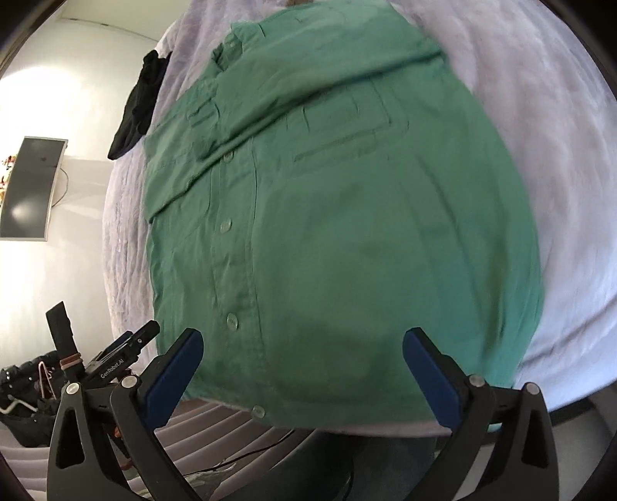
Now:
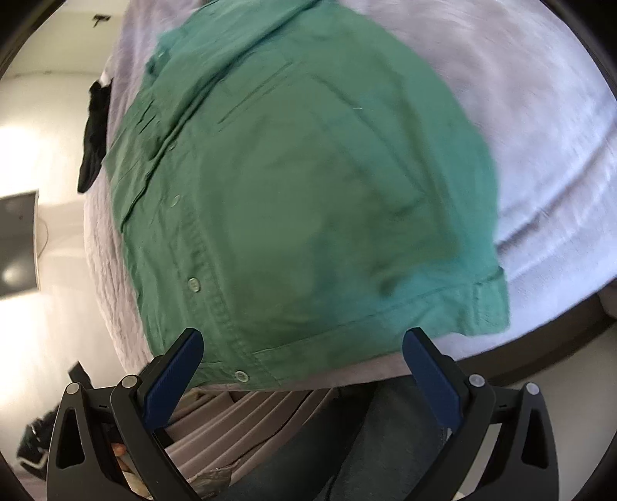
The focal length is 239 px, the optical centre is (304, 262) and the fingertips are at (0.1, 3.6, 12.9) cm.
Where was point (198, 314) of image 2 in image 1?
[230, 349]
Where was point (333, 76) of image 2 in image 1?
[437, 168]
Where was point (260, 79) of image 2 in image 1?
[350, 128]
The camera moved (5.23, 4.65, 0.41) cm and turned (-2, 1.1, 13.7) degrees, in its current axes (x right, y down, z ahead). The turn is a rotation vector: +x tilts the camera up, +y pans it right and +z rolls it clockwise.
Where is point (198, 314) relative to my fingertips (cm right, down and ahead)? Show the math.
Same point in image 1: (230, 349)
Lens distortion: too large to triangulate
Depth ≈ 23.6 cm
Right of the camera ≈ -11.4 cm
Down from the camera ≈ 5.5 cm
Offset = (right, down, depth) − fingertips = (-11.4, 5.5, 23.6) − (0.1, 3.6, 12.9) = (-11.5, 1.9, 10.7) cm
Would the fingertips close on that exact spot? no
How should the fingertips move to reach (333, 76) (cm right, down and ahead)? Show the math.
Same point in image 1: (437, 168)
Lens distortion: too large to triangulate
Depth ≈ 14.0 cm
Right of the camera ≈ 2.3 cm
Down from the camera ≈ -14.3 cm
Offset = (right, down, depth) − fingertips = (2.3, -14.3, 14.0) − (0.1, 3.6, 12.9) = (2.2, -17.9, 1.1) cm
Would the fingertips close on that exact spot? no
